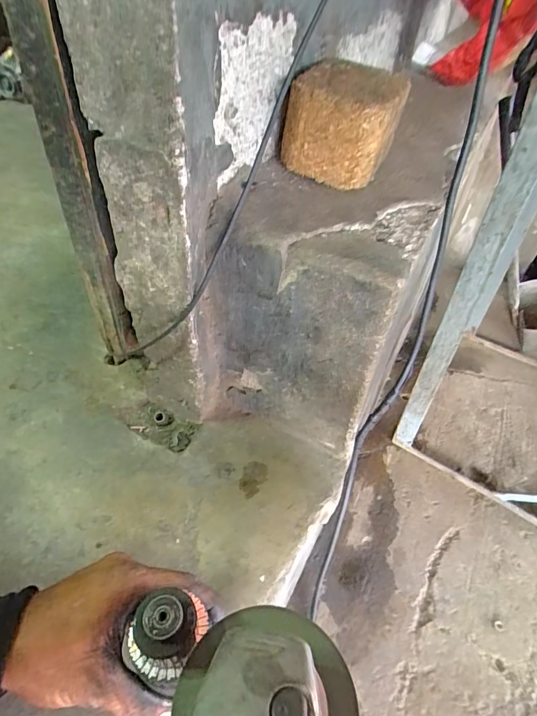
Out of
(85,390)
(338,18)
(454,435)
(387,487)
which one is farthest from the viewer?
(454,435)

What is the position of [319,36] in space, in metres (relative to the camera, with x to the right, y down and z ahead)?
(0.055, -0.349, 0.452)

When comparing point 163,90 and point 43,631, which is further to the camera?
point 163,90

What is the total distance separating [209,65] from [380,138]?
0.174 meters

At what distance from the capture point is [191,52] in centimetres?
29.5

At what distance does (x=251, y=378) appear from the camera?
515mm

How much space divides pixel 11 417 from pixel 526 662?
0.794 m

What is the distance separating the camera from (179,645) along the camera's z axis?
231 mm

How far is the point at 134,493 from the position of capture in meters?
0.488

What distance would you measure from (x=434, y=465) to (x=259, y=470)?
0.453m

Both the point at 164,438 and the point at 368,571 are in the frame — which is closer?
the point at 164,438

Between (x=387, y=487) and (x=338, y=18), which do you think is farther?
(x=387, y=487)

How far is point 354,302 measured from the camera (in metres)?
0.373

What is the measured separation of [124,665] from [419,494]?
2.035 feet

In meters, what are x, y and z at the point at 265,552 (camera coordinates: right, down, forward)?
(-0.004, 0.208, 0.445)

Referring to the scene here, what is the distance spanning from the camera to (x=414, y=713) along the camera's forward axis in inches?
21.56

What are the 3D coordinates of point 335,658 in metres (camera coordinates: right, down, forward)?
(0.040, 0.179, 0.247)

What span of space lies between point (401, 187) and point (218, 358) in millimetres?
287

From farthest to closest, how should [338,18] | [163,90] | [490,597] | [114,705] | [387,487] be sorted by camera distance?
[387,487] > [490,597] > [338,18] > [163,90] > [114,705]

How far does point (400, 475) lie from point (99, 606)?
2.073 feet

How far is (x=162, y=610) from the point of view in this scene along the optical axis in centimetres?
23.4

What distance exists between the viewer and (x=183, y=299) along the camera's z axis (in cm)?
41.8

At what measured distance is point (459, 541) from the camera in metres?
0.710
